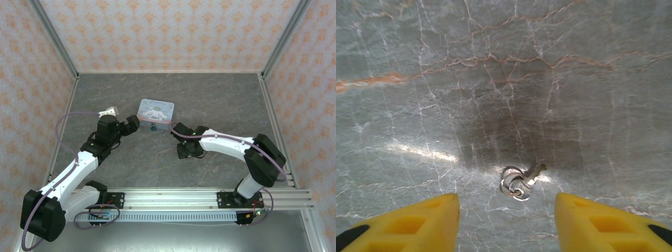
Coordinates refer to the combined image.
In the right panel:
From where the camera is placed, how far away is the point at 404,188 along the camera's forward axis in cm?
13.1

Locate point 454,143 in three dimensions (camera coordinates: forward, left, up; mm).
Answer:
(121, 29, -10)

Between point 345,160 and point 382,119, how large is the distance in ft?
0.127

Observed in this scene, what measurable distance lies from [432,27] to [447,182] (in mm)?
88

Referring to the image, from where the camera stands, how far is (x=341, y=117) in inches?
4.76

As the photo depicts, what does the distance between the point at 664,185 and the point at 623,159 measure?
3.1 cm

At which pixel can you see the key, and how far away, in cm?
[534, 172], 12.2 cm

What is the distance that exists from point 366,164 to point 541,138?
10.8 centimetres

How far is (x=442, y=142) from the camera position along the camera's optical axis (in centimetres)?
12.1

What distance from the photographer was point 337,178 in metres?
0.131

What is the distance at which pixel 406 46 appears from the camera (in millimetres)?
109

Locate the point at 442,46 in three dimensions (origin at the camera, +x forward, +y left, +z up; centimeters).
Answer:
(10.8, 3.2, 4.2)

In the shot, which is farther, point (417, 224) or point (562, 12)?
point (562, 12)

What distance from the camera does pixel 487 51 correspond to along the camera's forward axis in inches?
4.22

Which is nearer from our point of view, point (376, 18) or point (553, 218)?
point (376, 18)

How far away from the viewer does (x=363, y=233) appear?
61mm

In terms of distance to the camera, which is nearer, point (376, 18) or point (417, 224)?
point (417, 224)

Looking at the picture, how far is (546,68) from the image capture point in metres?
0.108
